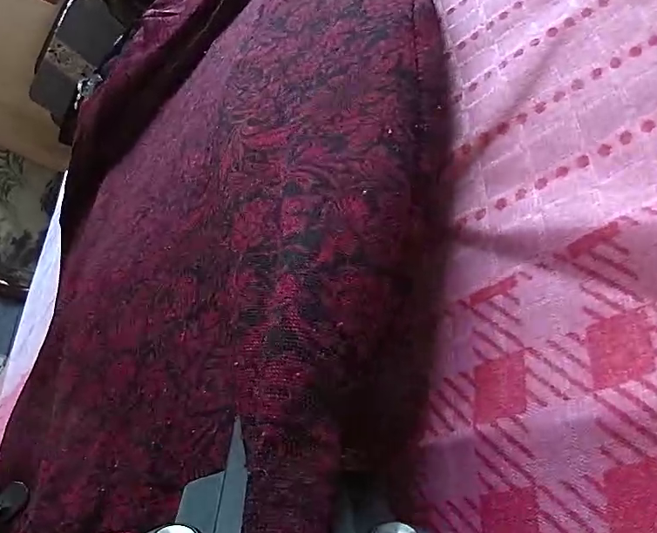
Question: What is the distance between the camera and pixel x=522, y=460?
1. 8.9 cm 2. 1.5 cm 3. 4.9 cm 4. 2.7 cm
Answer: 1.

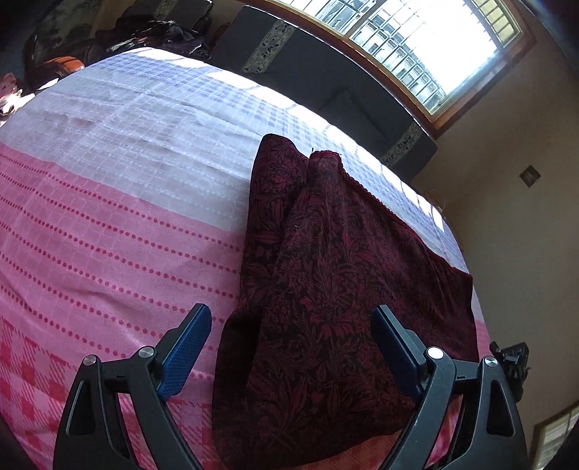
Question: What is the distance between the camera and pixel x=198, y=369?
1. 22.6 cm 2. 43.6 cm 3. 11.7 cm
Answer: 3.

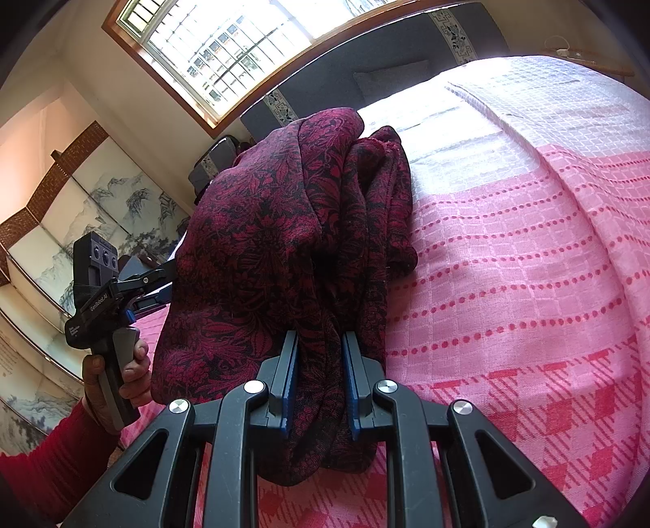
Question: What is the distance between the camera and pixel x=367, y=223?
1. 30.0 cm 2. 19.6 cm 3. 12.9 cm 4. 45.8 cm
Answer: 3.

